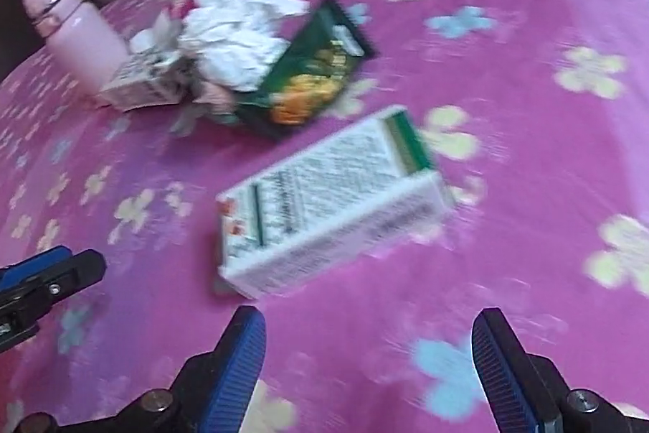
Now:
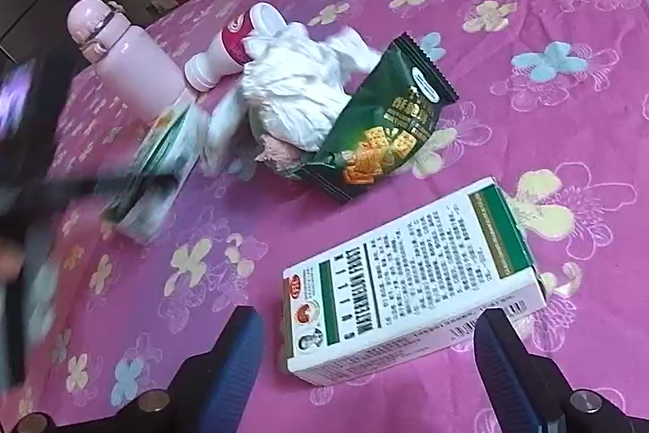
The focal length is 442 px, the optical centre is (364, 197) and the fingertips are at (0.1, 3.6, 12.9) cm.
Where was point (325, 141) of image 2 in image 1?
[257, 85]
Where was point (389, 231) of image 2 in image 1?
[312, 153]
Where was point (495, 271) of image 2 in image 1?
[402, 174]
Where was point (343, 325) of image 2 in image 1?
[269, 231]
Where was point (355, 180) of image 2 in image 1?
[283, 120]
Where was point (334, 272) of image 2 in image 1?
[262, 190]
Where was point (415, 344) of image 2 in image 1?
[335, 247]
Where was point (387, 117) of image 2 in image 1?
[313, 66]
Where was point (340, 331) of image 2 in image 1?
[267, 236]
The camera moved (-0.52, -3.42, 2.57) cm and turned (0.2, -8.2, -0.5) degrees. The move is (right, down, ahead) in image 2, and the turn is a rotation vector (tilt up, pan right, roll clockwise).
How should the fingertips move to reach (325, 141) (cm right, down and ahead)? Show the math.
Same point in image 1: (257, 85)
Lens distortion: too large to triangulate
Estimated depth ≈ 22.3 cm
Right of the camera = (x - centre x) × depth / focal length = (325 - 364) × 22.3 / 442 = -2.0 cm
Down from the camera = (y - centre y) × depth / focal length = (141 - 197) × 22.3 / 442 = -2.8 cm
From the fingertips = (right, down, depth) - fingertips = (-2.0, -2.8, 22.3) - (0.1, 3.6, 12.9) = (-2.1, -6.4, 9.4) cm
If I closed now, would that point be between the fingertips? no
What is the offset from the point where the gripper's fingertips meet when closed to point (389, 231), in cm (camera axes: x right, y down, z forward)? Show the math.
Same point in image 1: (312, 153)
Lens distortion: small
With the camera's turn undone = (312, 153) rotated by (-0.2, 8.2, 0.5) degrees = (376, 155)
Parallax in y = 155 - 231 = -76 px
Pixels from centre = 155 - 197 = -42 px
Depth = (focal length × move down - pixels from centre × move ahead) / parallax = (442 × (-3.42) - (-42) × 2.57) / (-76) = (-1511.64 - (-107.94)) / (-76) = -1403.7 / (-76) = 18.5 cm
Right of the camera = (x - centre x) × depth / focal length = (389 - 364) × 18.5 / 442 = 1.0 cm
Down from the camera = (y - centre y) × depth / focal length = (231 - 197) × 18.5 / 442 = 1.4 cm
From the fingertips = (right, down, depth) - fingertips = (1.0, 1.4, 18.5) - (0.1, 3.6, 12.9) = (0.9, -2.2, 5.6) cm
If I closed now, would that point be between the fingertips? no
